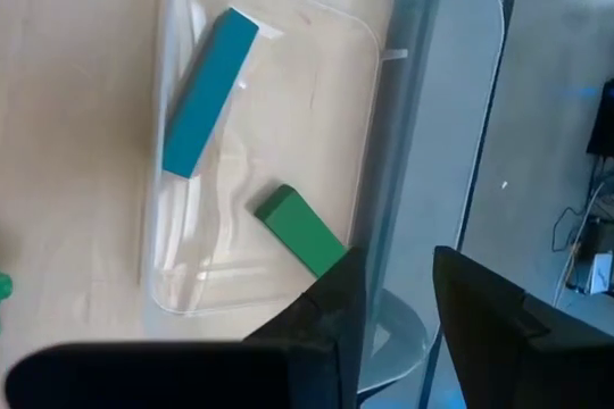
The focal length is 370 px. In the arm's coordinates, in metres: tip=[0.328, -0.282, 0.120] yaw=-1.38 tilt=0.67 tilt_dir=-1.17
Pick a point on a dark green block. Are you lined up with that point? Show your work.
Dark green block: at (285, 214)
Spot straight below the gripper: (246, 198)
Error right in the image ≈ 0.013 m
Error up in the image ≈ -0.007 m
Image right, in the arm's axes = (cos(yaw), sin(yaw)) = (cos(-1.38), sin(-1.38)) = (0.190, -0.982)
Image up, in the arm's axes = (-sin(yaw), cos(yaw)) = (0.982, 0.190)
Move = error right * image right + error up * image up = 0.013 * (0.190, -0.982) + (-0.007) * (0.982, 0.190) = (-0.004, -0.014) m
Goal = tip + move = (0.328, -0.282) + (-0.004, -0.014) = (0.324, -0.296) m
Length of the move = sqrt((-0.004)^2 + (-0.014)^2) = 0.015 m
Lined up (within 0.02 m)? 0.015 < 0.02, so yes
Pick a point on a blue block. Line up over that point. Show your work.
Blue block: at (215, 72)
Spot straight below the gripper: (246, 198)
Error right in the image ≈ -0.022 m
Error up in the image ≈ 0.062 m
Image right, in the arm's axes = (cos(yaw), sin(yaw)) = (cos(-1.38), sin(-1.38)) = (0.190, -0.982)
Image up, in the arm's axes = (-sin(yaw), cos(yaw)) = (0.982, 0.190)
Move = error right * image right + error up * image up = -0.022 * (0.190, -0.982) + 0.062 * (0.982, 0.190) = (0.057, 0.033) m
Goal = tip + move = (0.328, -0.282) + (0.057, 0.033) = (0.385, -0.249) m
Length of the move = sqrt(0.057^2 + 0.033^2) = 0.066 m
Already lined up (within 0.02 m)? 0.066 >= 0.02, so no
